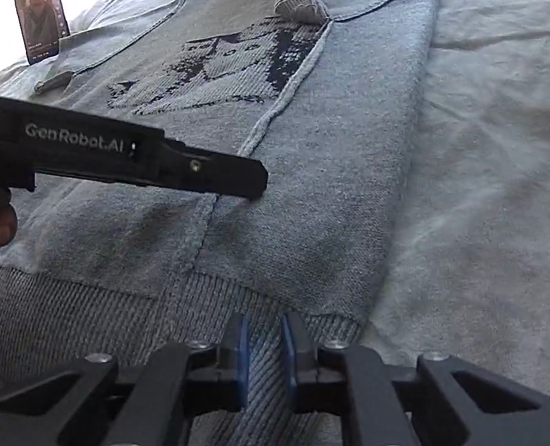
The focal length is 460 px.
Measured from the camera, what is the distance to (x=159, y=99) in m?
0.352

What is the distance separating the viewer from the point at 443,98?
244mm

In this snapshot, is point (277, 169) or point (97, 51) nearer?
point (277, 169)

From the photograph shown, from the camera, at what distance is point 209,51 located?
39.8 cm

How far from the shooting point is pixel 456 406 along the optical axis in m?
0.067

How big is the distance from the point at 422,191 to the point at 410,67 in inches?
4.27

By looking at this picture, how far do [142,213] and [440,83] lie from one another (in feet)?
0.618

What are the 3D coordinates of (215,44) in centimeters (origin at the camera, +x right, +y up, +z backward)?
(-5.5, 16.8, -40.6)

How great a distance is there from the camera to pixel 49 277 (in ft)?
0.724

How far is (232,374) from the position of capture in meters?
0.091

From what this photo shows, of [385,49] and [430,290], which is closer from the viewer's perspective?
[430,290]

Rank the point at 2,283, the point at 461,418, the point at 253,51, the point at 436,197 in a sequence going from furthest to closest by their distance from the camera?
the point at 253,51 > the point at 2,283 > the point at 436,197 > the point at 461,418

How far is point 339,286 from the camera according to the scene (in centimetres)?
17.0

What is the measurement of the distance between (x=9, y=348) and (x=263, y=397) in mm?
151

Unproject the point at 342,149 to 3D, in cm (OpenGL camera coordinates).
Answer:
(3.4, 3.7, -22.7)

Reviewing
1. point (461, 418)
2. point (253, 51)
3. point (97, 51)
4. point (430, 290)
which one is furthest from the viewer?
point (97, 51)

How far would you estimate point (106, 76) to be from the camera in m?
0.430

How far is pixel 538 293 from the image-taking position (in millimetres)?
149

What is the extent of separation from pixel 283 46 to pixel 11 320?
28.2 cm

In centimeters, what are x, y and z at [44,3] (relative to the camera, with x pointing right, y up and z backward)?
(-34.7, 33.3, -57.7)

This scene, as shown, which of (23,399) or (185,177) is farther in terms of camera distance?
(185,177)

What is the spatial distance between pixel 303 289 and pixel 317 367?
7.9cm

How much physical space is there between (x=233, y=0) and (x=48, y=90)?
0.244 m
